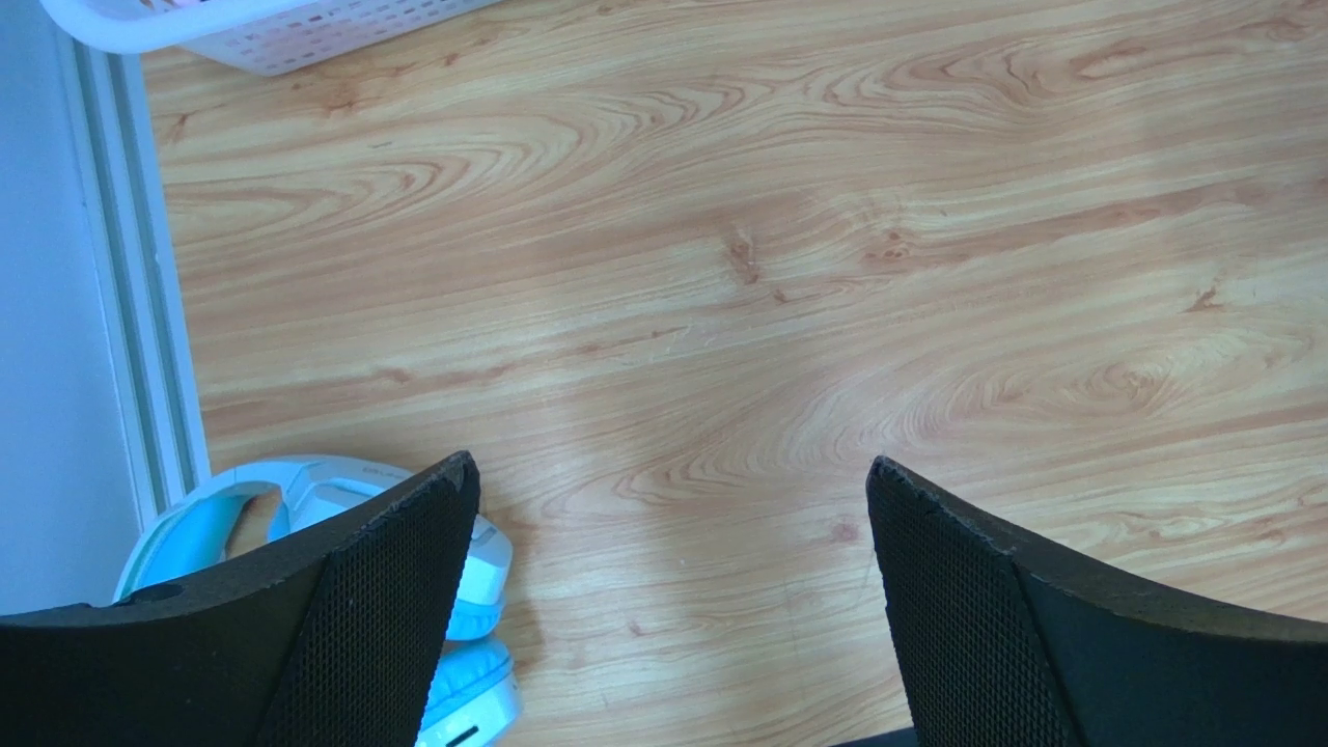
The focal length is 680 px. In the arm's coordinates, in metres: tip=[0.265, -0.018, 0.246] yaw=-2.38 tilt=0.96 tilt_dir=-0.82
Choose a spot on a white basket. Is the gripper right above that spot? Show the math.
White basket: pixel (265, 37)
Going straight down, the gripper lands at: (661, 449)
Gap right in the image ≈ -0.204 m
Gap up in the image ≈ 0.206 m
Image right, in the arm's axes = (cos(yaw), sin(yaw)) = (cos(-2.38), sin(-2.38)) = (-0.724, -0.690)
Image up, in the arm's axes = (-sin(yaw), cos(yaw)) = (0.690, -0.724)
Move = gap right * image right + gap up * image up = -0.204 * (-0.724, -0.690) + 0.206 * (0.690, -0.724) = (0.290, -0.008) m
Goal = tip + move = (0.265, -0.018) + (0.290, -0.008) = (0.555, -0.026) m
Distance to move = sqrt(0.290^2 + (-0.008)^2) = 0.290 m
Lined up (within 0.02 m)? 0.290 >= 0.02, so no
